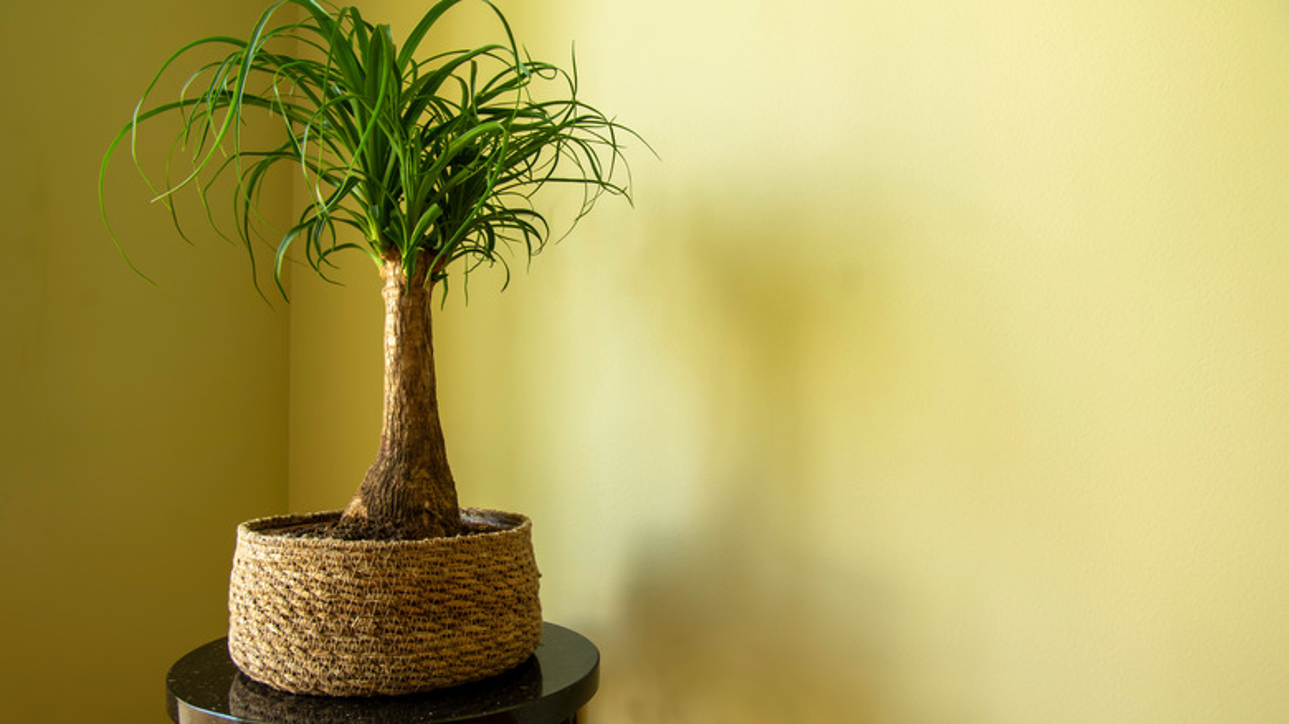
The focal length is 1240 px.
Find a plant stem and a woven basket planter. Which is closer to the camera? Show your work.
Plant stem: pixel (407, 427), depth ~ 113.9 cm
Woven basket planter: pixel (380, 605), depth ~ 103.2 cm
Depths: 103.2 < 113.9
Answer: woven basket planter
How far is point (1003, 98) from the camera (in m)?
1.140
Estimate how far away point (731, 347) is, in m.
1.311
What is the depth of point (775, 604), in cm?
126.9
